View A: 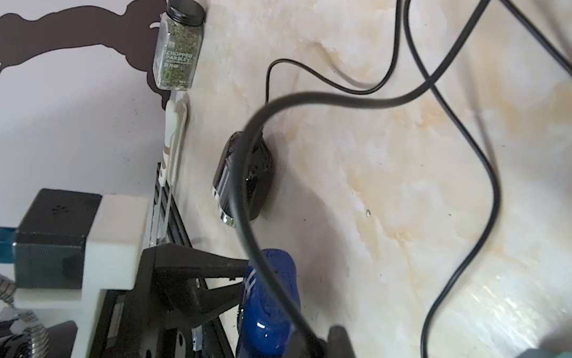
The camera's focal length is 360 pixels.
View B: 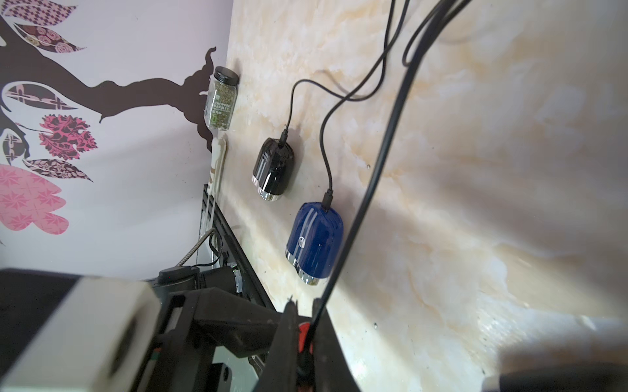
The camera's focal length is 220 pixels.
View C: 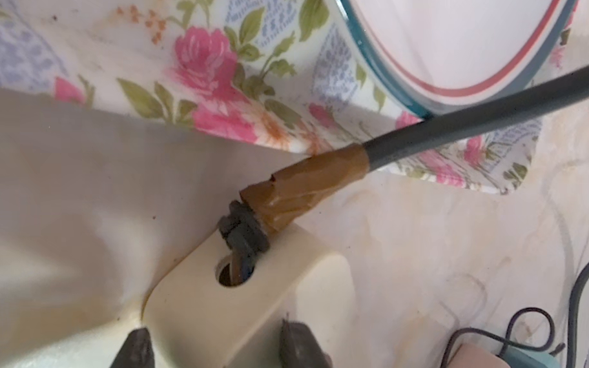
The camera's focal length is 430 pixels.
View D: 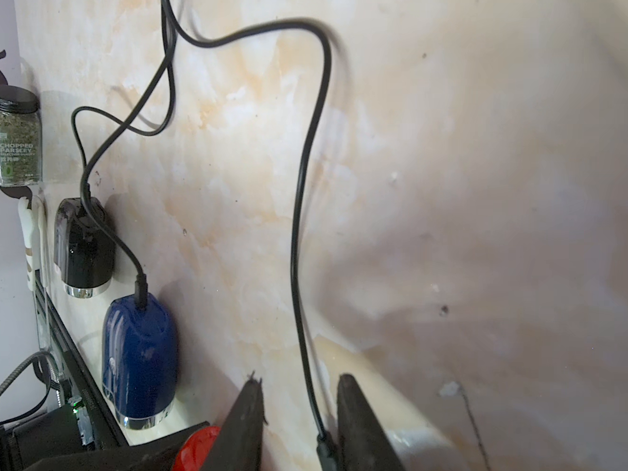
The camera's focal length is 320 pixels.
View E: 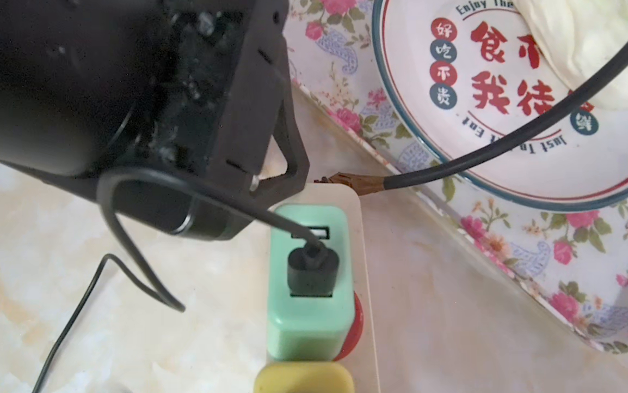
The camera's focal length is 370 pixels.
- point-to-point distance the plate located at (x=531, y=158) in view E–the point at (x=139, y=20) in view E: 23.4 centimeters
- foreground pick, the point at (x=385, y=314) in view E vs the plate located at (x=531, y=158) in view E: the point at (x=385, y=314) in view E
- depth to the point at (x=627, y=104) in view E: 23.3 centimeters
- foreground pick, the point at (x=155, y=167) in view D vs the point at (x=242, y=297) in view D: the point at (x=242, y=297) in view D
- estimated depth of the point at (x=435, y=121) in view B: 14.9 centimeters
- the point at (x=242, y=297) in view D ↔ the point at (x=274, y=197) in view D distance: 5.2 centimeters
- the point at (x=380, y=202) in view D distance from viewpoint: 9.8 centimeters
